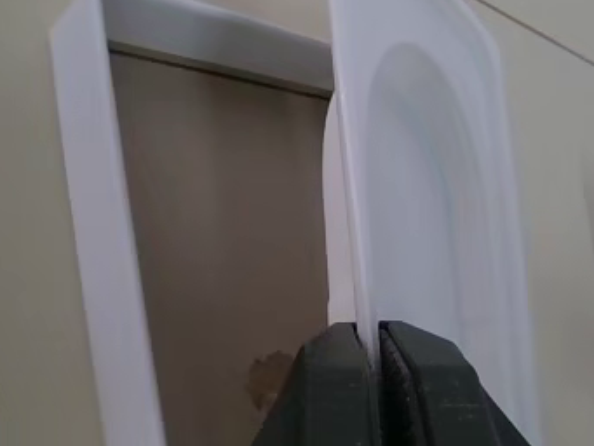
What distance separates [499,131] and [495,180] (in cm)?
1.6

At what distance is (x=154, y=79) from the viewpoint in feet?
0.532

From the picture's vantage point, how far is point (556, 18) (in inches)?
13.48

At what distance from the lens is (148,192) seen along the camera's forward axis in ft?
0.498

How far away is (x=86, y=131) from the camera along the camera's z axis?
0.139 m

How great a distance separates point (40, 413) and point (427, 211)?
0.092 metres

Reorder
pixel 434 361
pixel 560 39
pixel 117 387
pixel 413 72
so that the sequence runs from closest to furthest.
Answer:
pixel 434 361 → pixel 117 387 → pixel 413 72 → pixel 560 39

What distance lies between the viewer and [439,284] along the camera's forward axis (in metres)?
0.157

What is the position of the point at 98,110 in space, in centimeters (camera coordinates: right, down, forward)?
(-3.9, -2.2, 13.7)

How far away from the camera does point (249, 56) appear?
0.577 feet

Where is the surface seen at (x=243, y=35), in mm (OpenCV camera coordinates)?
(-13, -45, 170)

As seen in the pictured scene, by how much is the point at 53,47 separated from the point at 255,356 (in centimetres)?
7.9

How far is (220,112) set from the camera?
0.173 meters

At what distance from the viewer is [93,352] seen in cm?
13.3

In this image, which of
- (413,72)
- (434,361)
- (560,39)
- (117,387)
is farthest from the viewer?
(560,39)

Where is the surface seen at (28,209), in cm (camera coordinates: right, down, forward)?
(-5.2, -0.2, 13.5)

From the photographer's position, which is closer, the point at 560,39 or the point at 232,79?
the point at 232,79

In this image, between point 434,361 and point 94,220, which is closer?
point 434,361

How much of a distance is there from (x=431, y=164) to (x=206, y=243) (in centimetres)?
5.5

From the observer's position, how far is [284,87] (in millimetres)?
190

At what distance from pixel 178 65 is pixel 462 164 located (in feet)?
0.240

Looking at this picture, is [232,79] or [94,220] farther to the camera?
[232,79]
